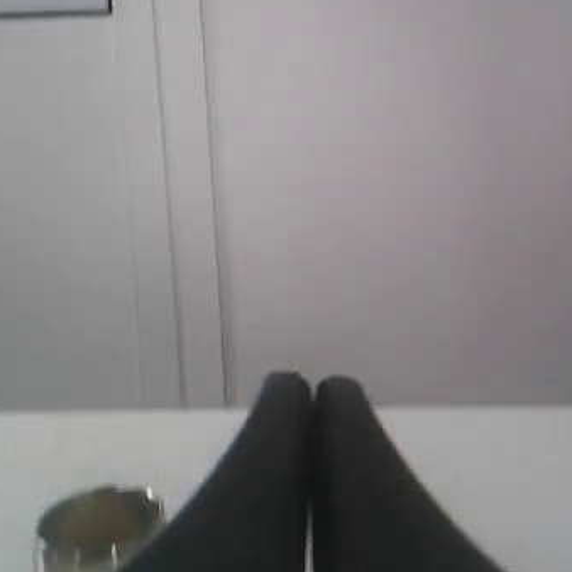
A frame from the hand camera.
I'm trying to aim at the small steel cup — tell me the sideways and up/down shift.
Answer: 4.8 inches to the left / 10.6 inches down
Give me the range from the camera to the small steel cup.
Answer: around 19.2 inches
